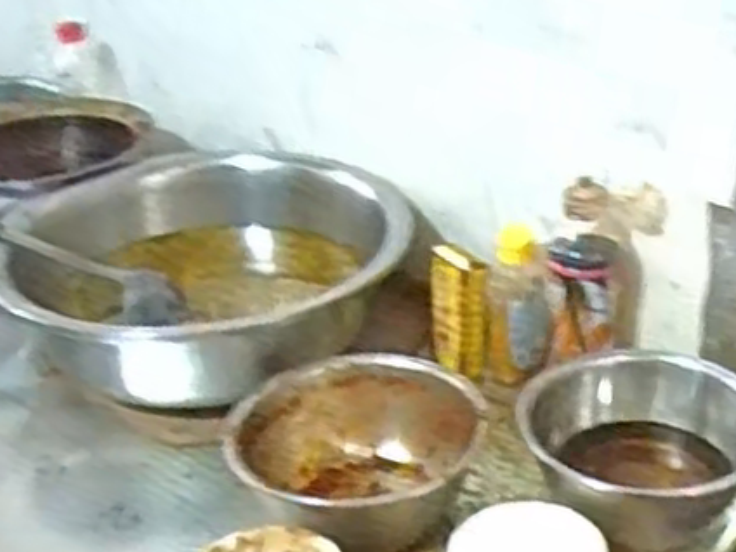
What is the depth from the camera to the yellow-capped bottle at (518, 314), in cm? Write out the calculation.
Edges: (519, 223), (517, 383)
True span across the view ≈ 15.3 cm
Span in the image = √((519 - 517)² + (383 - 223)²) = 160 px
Focal length ≈ 1150 px
Distance from the camera = focal length · true span / span in the image = 1150 · 15.3 / 160 = 110.0 cm
